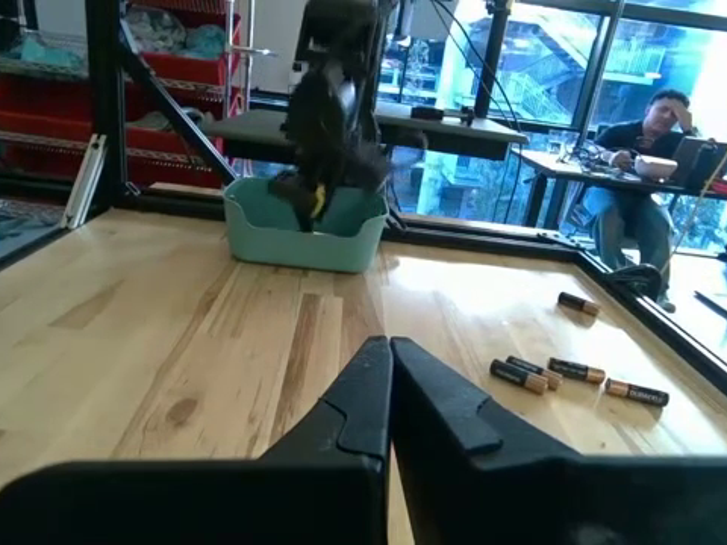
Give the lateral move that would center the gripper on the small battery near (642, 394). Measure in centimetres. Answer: right by 24.6
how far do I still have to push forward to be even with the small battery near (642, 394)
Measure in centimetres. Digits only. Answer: 26.3
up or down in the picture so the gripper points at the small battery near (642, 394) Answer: down
